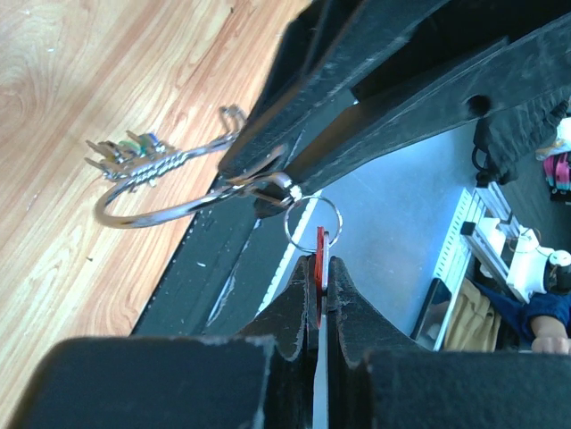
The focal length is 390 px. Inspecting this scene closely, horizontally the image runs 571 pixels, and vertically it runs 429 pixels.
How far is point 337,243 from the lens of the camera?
1.686ft

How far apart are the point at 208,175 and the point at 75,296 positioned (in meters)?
0.15

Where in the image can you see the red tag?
(318, 256)

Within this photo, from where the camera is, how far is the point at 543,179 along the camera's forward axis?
3.68m

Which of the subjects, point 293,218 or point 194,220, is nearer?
point 194,220

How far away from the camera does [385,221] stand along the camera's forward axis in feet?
1.90

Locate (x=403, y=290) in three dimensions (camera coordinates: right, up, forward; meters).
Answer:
(0.201, -0.128, 0.635)

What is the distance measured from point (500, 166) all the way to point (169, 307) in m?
0.65

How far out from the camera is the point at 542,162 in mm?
3677

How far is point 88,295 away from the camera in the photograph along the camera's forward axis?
13.11 inches

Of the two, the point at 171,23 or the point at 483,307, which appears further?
the point at 483,307

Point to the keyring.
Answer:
[163, 214]

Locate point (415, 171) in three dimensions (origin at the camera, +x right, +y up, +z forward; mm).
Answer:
(213, 71, 614)

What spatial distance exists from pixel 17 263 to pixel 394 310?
1.679 feet

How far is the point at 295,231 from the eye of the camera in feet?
1.51

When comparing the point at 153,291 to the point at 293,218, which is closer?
the point at 153,291

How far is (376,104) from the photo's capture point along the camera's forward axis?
13.1 centimetres

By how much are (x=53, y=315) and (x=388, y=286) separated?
45.1 centimetres

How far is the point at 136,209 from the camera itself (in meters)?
0.35

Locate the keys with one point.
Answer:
(132, 156)
